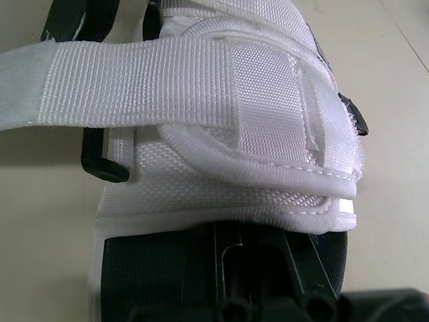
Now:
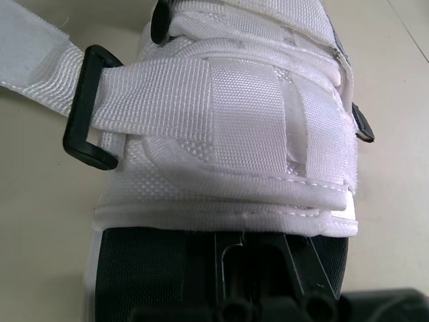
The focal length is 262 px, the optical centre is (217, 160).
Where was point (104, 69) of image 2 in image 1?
moved
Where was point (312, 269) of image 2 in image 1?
on the gripper
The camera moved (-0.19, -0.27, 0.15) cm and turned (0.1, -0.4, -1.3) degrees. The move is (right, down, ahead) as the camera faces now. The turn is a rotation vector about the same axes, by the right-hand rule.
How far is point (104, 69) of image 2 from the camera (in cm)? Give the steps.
Match in image 1: it moved, so can't triangulate
Depth ≈ 8.0 cm
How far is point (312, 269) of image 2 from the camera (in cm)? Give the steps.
Match in image 1: it moves with the camera, so can't triangulate
Depth ≈ 6.3 cm
